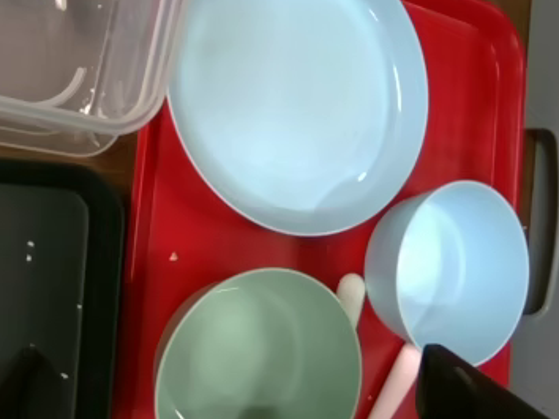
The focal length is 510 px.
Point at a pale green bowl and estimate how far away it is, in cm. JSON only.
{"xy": [258, 385], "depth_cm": 31.1}
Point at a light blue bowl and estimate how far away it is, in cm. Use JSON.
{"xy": [299, 86], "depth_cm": 32.7}
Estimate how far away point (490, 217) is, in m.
0.35
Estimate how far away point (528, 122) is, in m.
0.42
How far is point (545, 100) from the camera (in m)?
0.41
